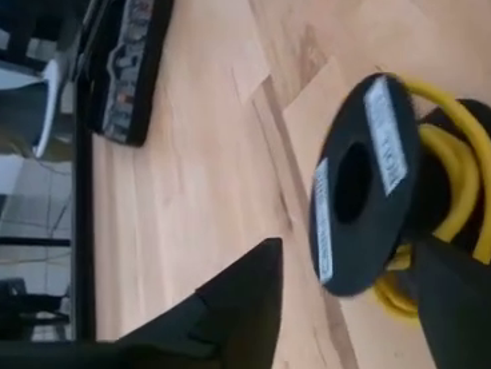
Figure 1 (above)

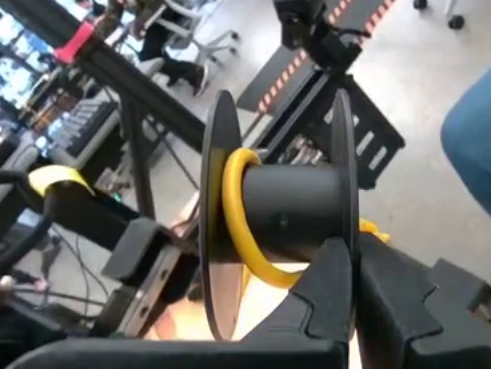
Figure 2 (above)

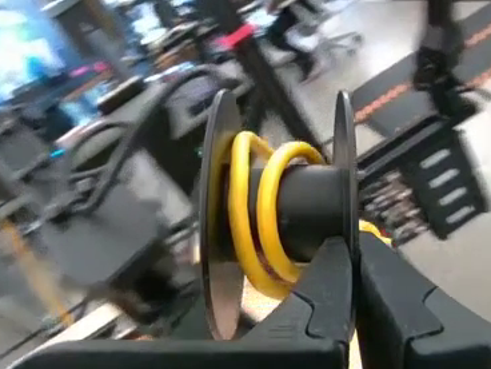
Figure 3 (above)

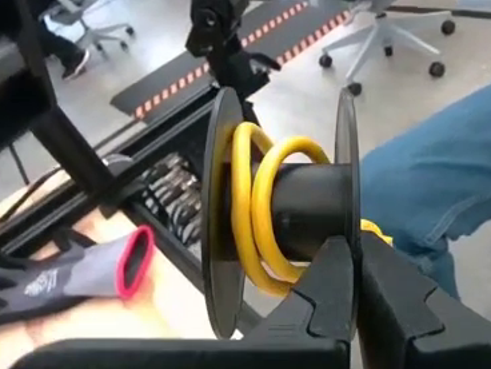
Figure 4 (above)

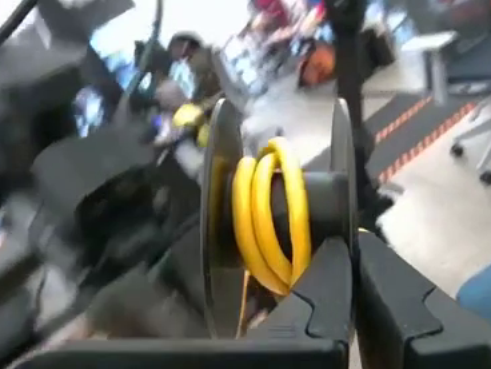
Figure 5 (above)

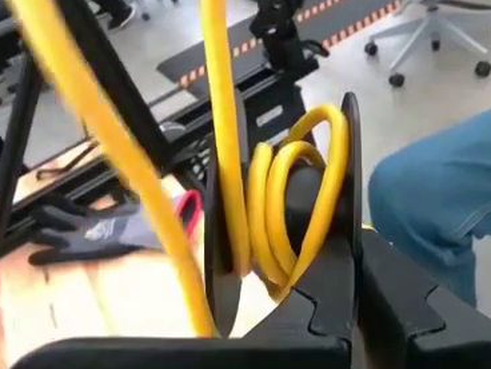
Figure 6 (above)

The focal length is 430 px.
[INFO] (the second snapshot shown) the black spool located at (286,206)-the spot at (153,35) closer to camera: The black spool located at (286,206)
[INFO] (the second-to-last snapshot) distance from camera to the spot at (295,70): 5.439 m
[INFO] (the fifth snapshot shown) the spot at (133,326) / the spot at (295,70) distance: 5.474 m
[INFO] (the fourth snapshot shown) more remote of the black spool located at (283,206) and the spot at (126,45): The spot at (126,45)
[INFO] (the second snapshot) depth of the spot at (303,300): 0.068 m
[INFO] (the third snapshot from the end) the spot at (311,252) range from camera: 0.119 m
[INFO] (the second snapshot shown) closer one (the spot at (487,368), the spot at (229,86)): The spot at (487,368)
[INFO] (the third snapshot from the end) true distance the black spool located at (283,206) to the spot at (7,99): 0.104 m
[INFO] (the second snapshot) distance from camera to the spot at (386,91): 1.875 m
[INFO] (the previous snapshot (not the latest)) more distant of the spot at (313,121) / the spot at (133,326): The spot at (313,121)
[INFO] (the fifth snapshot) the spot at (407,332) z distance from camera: 0.060 m
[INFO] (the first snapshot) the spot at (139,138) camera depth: 0.427 m
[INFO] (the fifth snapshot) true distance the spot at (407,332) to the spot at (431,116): 2.875 m
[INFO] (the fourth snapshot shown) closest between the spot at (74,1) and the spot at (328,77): The spot at (328,77)
